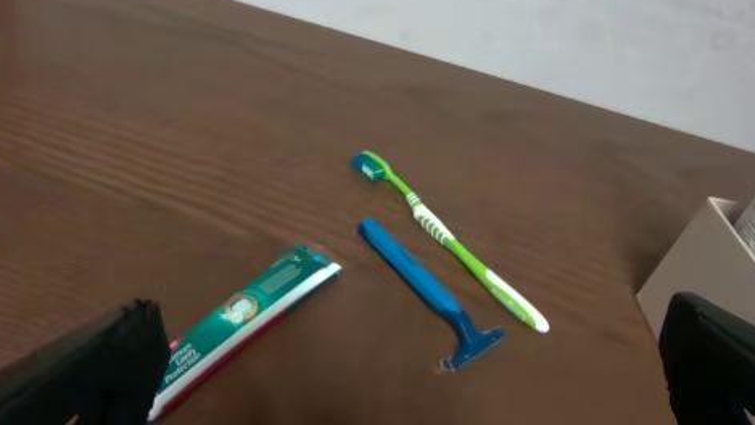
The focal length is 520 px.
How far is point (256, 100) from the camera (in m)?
0.453
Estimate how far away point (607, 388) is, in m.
0.292
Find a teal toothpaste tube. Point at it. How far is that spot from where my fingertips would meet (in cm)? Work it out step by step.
Where the fingertips would meet: pixel (396, 323), depth: about 9.5 cm
Teal toothpaste tube: pixel (303, 271), depth: about 29.5 cm
Forward = object depth - fingertip depth = 29.5 - 9.5 = 20.0 cm
Right of the fingertips: about -5.5 cm
Down from the fingertips: about 4.1 cm
Straight-line distance = sqrt(forward^2 + right^2 + down^2) = sqrt(20.0^2 + (-5.5)^2 + 4.1^2) = 21.1 cm
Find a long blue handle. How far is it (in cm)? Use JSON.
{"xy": [391, 250], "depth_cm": 32.6}
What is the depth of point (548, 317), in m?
0.326
